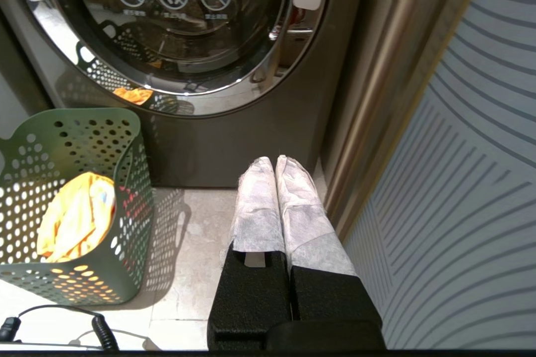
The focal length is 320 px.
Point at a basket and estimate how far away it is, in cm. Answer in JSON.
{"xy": [71, 142], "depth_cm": 76.7}
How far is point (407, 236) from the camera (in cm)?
32.3
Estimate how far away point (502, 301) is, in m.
0.209
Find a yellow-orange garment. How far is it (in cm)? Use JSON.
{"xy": [78, 217], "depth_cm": 72.1}
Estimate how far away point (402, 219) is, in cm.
33.0
